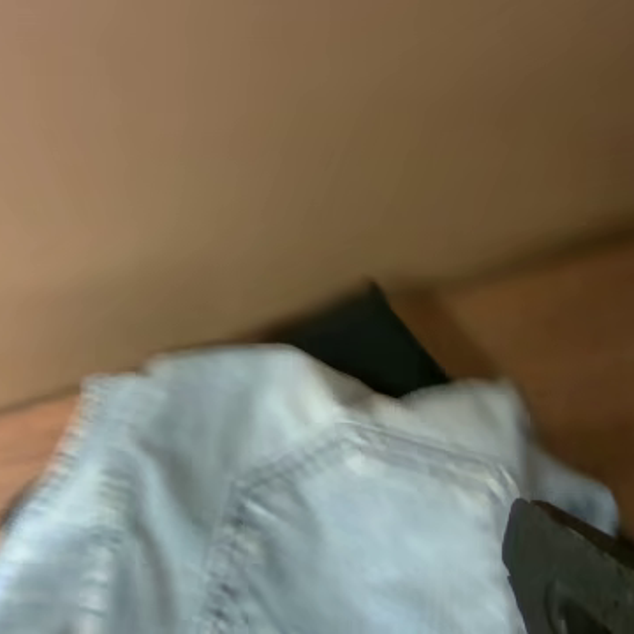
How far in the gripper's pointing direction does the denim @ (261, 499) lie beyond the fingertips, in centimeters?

13.1 centimeters

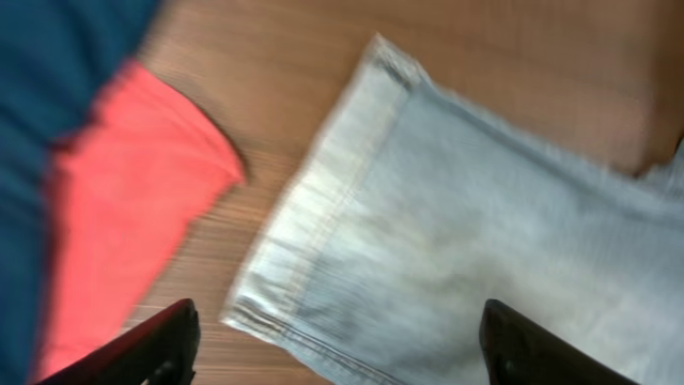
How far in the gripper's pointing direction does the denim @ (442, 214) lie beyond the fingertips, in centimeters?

14.0 centimeters

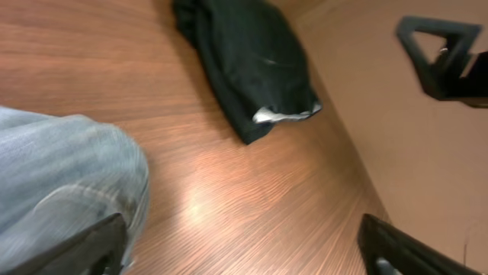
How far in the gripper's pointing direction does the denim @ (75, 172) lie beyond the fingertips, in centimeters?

6.2 centimeters

